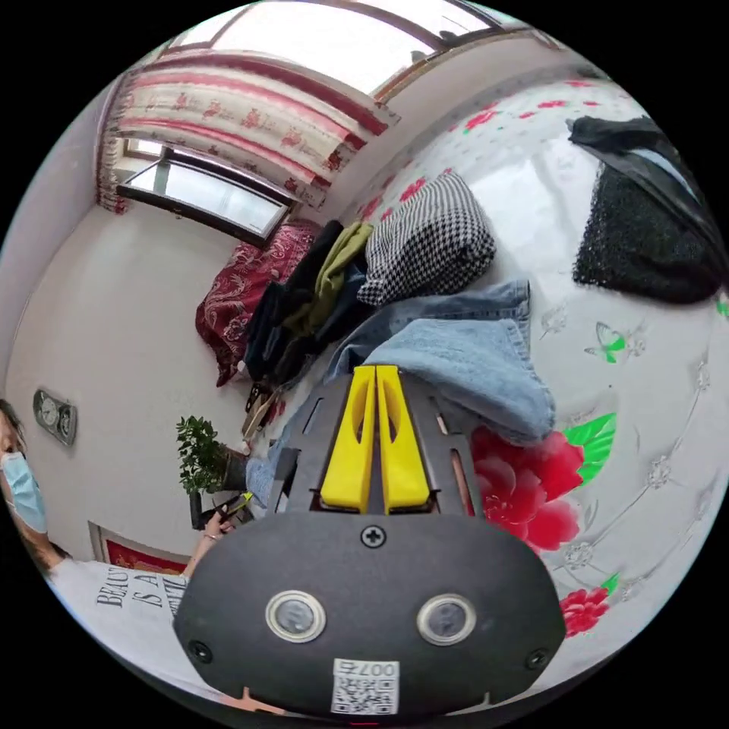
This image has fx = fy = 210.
In camera coordinates, the point at column 238, row 306 has a depth of 1077 millimetres.
In this image, the depth of the point at column 332, row 191 is roughly 1163 millimetres.
Checking the point at column 345, row 184 against the point at column 235, row 481, the farther from the camera turns out to be the point at column 345, row 184.
The point at column 200, row 381 is at a depth of 1220 millimetres.
A straight line from the point at column 487, row 256 to the point at column 345, row 184 would be 1411 millimetres long.
From where the picture was taken, the point at column 487, row 256 is about 279 millimetres away.
The direct distance between the point at column 238, row 306 and the point at column 332, row 191 works out to 1016 millimetres.
The point at column 208, row 400 sits 1226 millimetres from the camera.
